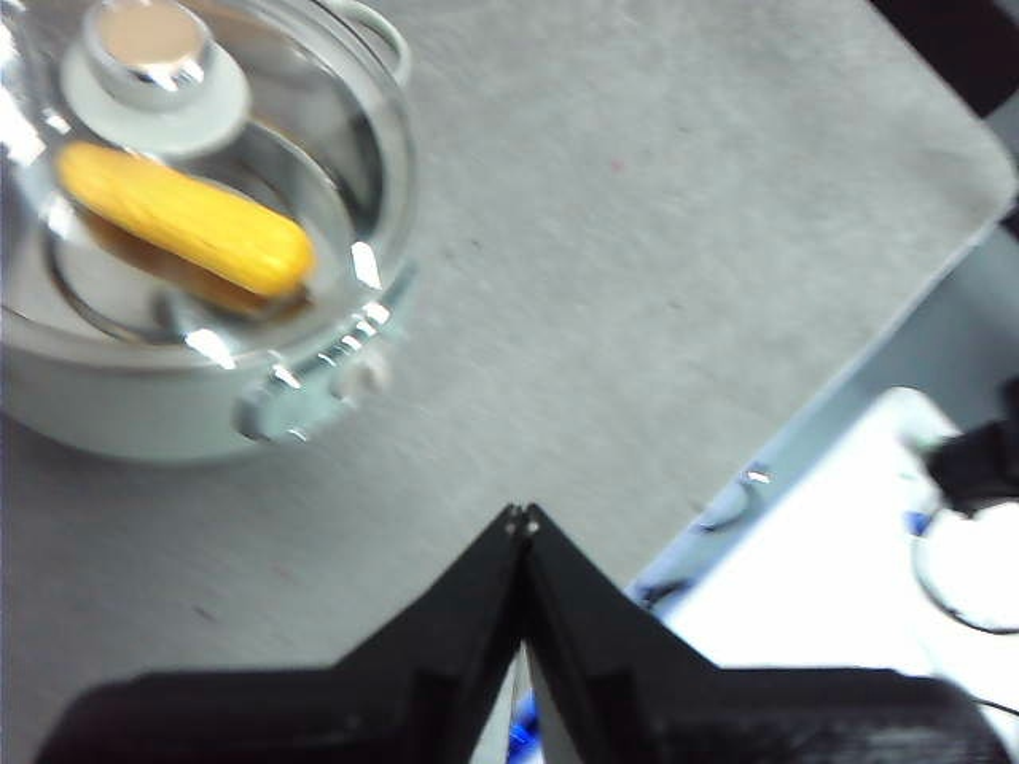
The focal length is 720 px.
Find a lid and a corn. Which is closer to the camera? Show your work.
Lid: at (83, 70), depth ~ 29.6 cm
Corn: at (210, 226), depth ~ 37.5 cm
Depths: 29.6 < 37.5
Closer: lid
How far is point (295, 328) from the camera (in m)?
0.323
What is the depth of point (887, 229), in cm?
68.4
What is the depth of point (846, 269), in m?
0.646
